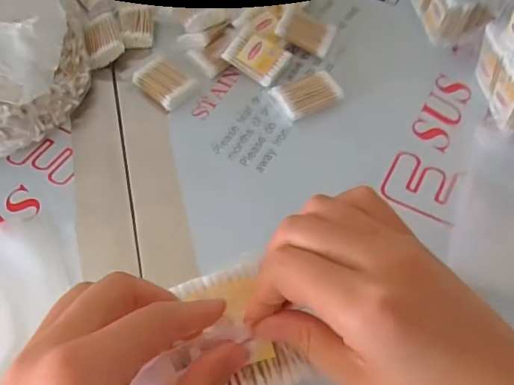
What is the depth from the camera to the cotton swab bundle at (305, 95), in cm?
60.0
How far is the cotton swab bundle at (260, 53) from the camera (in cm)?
62.9
